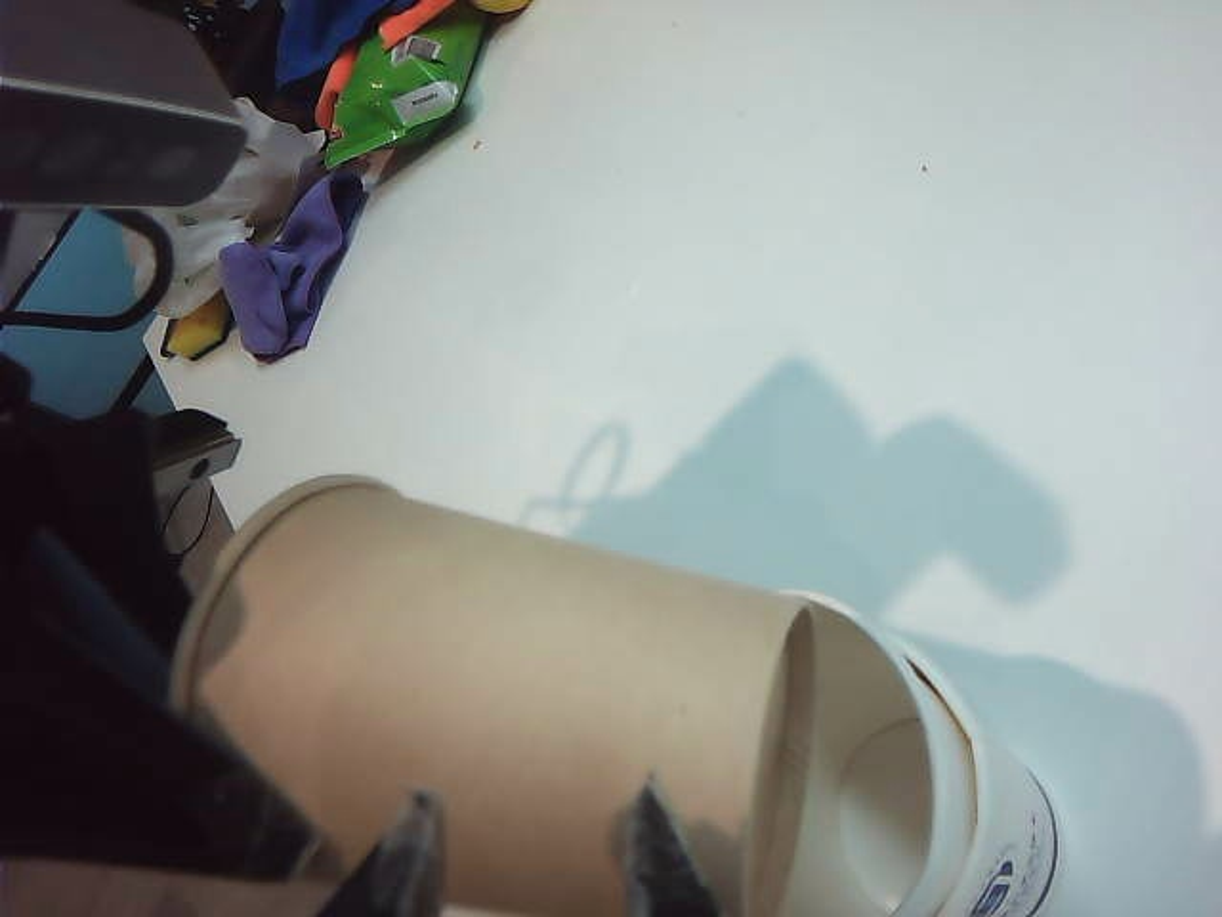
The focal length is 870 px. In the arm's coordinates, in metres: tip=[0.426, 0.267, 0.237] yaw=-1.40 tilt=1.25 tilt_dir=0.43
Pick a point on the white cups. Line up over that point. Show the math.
White cups: at (955, 803)
Where the gripper would land: (707, 847)
Gap right in the image ≈ 0.011 m
Gap up in the image ≈ 0.017 m
Image right, in the arm's axes = (cos(yaw), sin(yaw)) = (cos(-1.40), sin(-1.40)) = (0.170, -0.985)
Image up, in the arm's axes = (-sin(yaw), cos(yaw)) = (0.985, 0.170)
Move = gap right × image right + gap up × image up = 0.011 × (0.170, -0.985) + 0.017 × (0.985, 0.170) = (0.019, -0.008) m
Goal = tip + move = (0.426, 0.267) + (0.019, -0.008) = (0.445, 0.259) m
Length of the move = √(0.019² + (-0.008)²) = 0.021 m
Lined up before moving (within 0.02 m)? 0.021 ≥ 0.02, so no
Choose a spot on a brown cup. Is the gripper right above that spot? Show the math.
Brown cup: at (499, 677)
Where the gripper would land: (707, 847)
Gap right in the image ≈ -0.024 m
Gap up in the image ≈ 0.023 m
Image right, in the arm's axes = (cos(yaw), sin(yaw)) = (cos(-1.40), sin(-1.40)) = (0.170, -0.985)
Image up, in the arm's axes = (-sin(yaw), cos(yaw)) = (0.985, 0.170)
Move = gap right × image right + gap up × image up = -0.024 × (0.170, -0.985) + 0.023 × (0.985, 0.170) = (0.019, 0.028) m
Goal = tip + move = (0.426, 0.267) + (0.019, 0.028) = (0.445, 0.295) m
Length of the move = √(0.019² + 0.028²) = 0.034 m
Lined up (within 0.02 m)? 0.034 ≥ 0.02, so no
